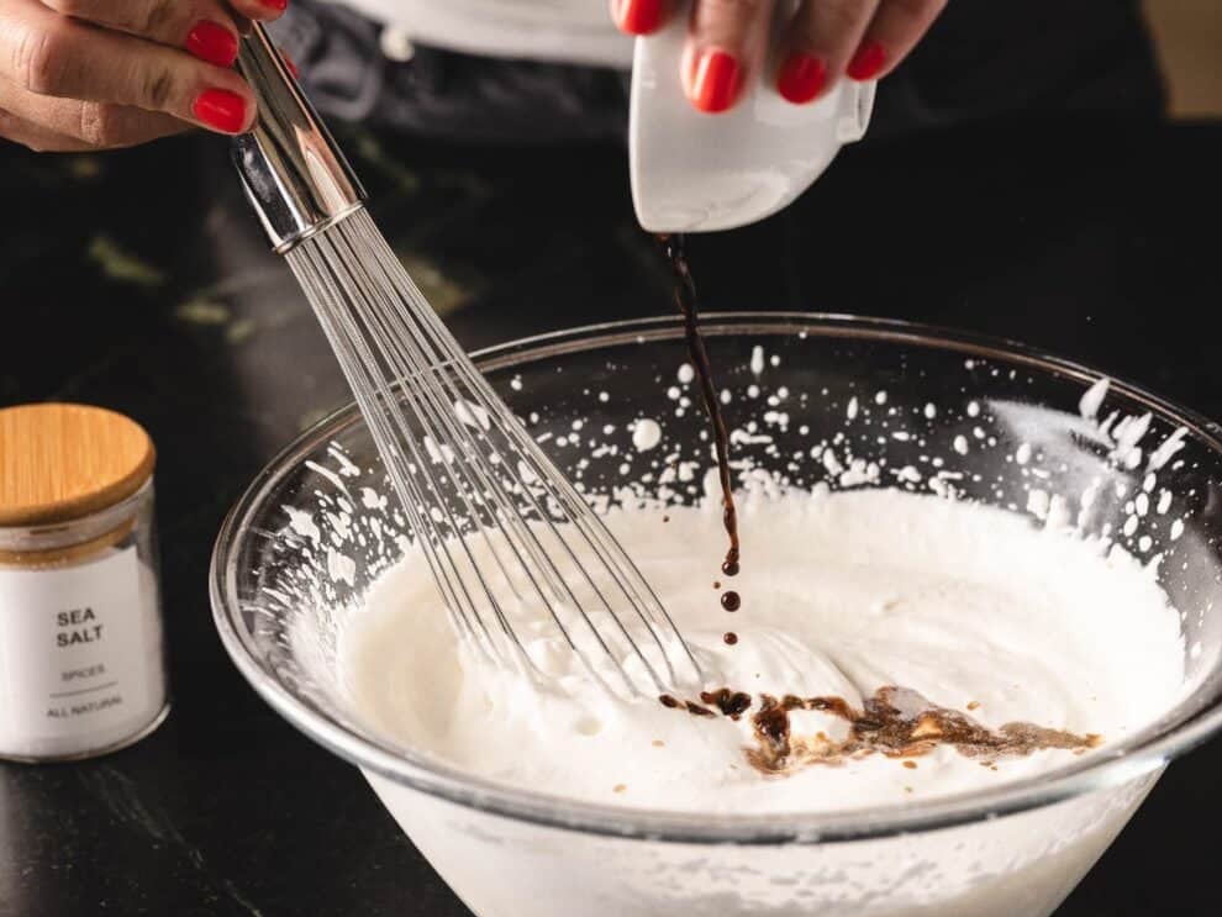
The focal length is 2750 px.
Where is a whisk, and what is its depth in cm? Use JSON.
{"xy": [446, 422], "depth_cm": 64.9}
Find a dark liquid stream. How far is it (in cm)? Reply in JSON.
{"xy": [705, 388], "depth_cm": 65.2}
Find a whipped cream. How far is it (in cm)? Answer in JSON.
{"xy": [794, 638], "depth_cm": 69.3}
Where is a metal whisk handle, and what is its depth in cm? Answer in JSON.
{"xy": [290, 154], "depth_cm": 62.0}
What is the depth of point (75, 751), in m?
0.72
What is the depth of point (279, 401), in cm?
89.0
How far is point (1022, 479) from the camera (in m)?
0.73
